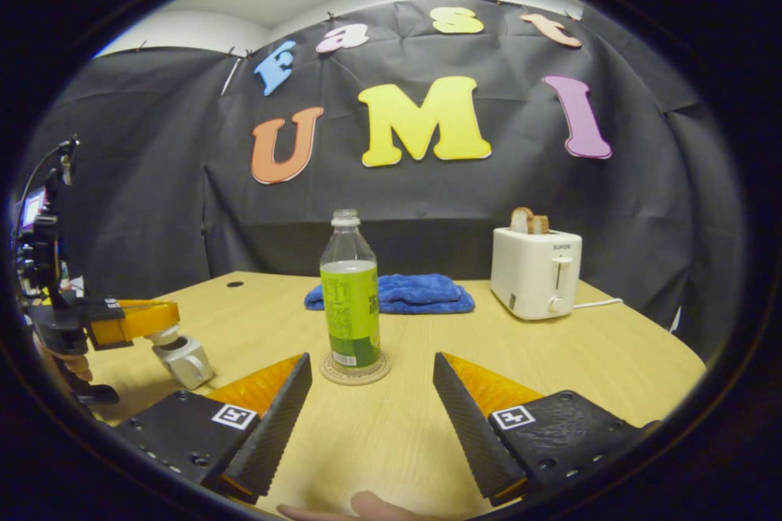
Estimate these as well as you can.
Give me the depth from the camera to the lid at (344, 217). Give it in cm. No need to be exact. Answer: The lid at (344, 217) lies at roughly 25 centimeters from the camera.
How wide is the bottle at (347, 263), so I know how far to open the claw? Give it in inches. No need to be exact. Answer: The physical width of the bottle at (347, 263) comes out to 2 inches.
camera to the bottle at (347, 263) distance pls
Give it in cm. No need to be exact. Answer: Measured from the camera, the bottle at (347, 263) is 24 centimeters away.
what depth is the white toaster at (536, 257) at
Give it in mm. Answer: The distance between the lens and the white toaster at (536, 257) is 318 millimeters.
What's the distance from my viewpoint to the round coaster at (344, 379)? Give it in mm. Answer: Seen from the camera, the round coaster at (344, 379) lies at a depth of 248 millimeters.
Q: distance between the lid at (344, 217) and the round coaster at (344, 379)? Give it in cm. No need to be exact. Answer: Taking depth into account, the lid at (344, 217) and the round coaster at (344, 379) are 21 centimeters apart.
